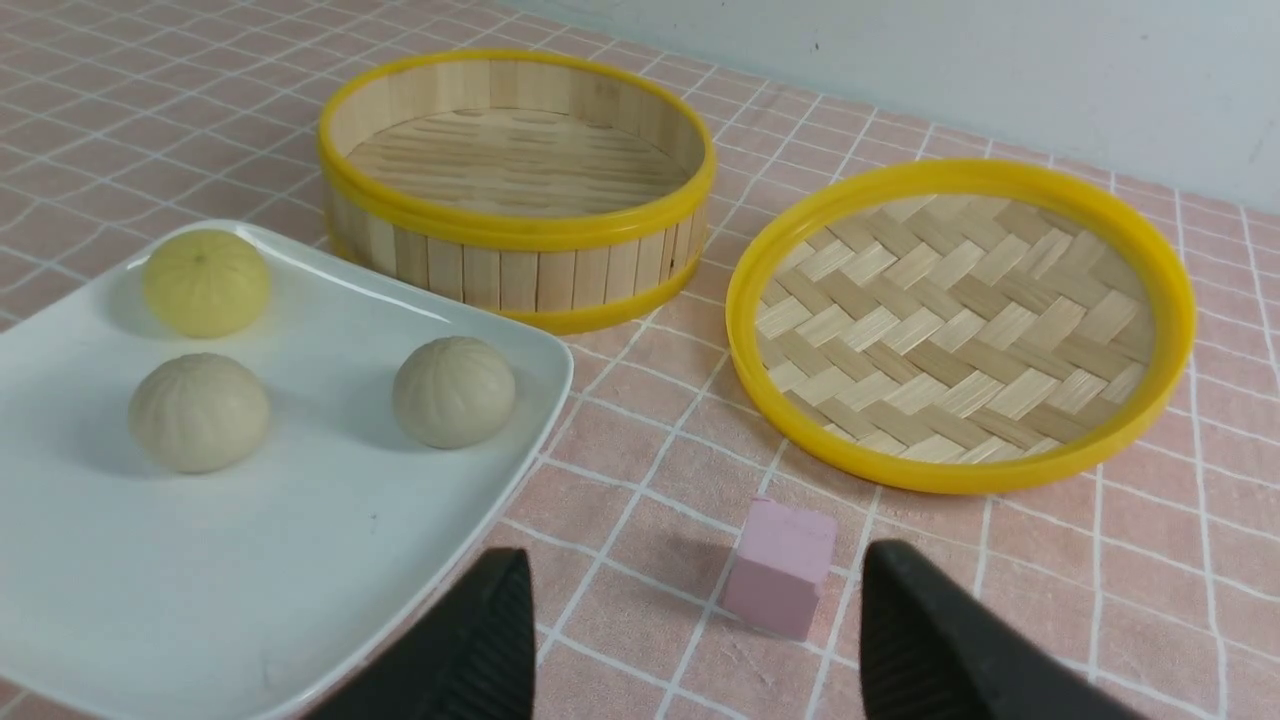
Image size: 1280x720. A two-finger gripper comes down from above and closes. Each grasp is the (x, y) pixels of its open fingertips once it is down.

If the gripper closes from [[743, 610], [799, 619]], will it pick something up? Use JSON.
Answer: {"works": false, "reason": "too_narrow"}

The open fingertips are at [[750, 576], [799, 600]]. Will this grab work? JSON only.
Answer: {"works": false, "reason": "too_narrow"}

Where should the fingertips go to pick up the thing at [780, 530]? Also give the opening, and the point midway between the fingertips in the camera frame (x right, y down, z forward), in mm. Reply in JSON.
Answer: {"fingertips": [[708, 555], [845, 601]], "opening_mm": 56, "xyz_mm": [46, 79, 357]}

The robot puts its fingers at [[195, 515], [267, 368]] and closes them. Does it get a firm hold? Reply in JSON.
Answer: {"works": true}

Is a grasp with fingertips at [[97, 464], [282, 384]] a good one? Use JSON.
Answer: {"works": true}

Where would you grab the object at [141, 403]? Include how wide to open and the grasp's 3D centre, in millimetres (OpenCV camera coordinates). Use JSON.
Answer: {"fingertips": [[136, 474], [279, 405]], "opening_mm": 62, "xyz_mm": [-186, 26, 378]}

